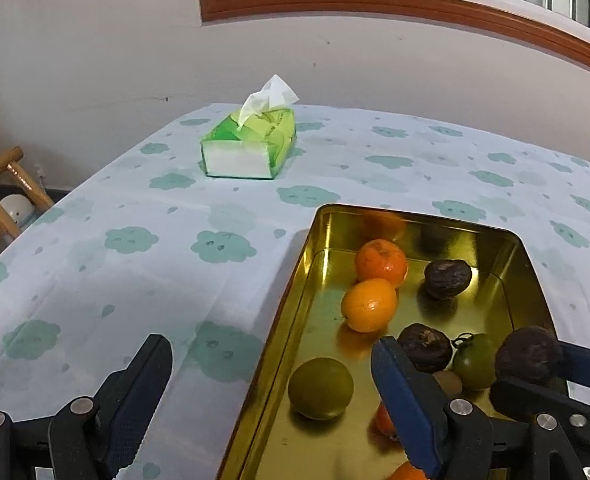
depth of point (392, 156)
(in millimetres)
457 mm.

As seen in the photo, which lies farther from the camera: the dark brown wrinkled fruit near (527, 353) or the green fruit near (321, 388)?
The green fruit.

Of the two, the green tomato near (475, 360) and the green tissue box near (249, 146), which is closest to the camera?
The green tomato.

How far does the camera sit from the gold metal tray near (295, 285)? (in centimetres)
20.5 cm.

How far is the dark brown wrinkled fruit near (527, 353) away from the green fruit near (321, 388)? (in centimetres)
10.7 cm.

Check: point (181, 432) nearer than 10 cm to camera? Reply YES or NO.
NO.

